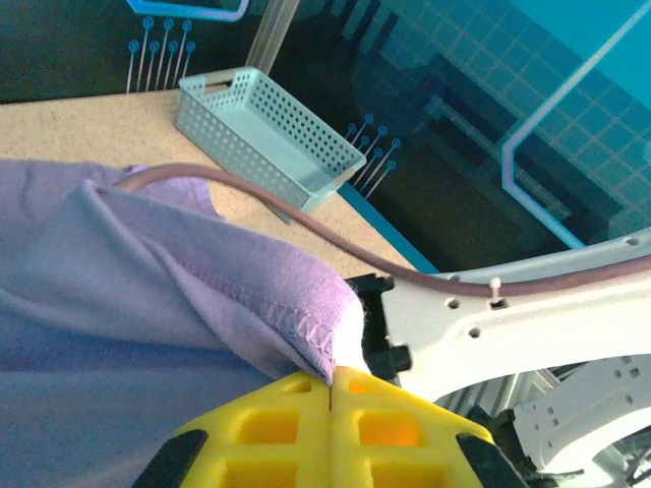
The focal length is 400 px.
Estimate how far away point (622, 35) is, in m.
0.512
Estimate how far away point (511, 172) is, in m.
0.650
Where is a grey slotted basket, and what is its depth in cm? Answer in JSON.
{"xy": [254, 129], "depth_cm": 78.0}
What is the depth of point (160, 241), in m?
0.118
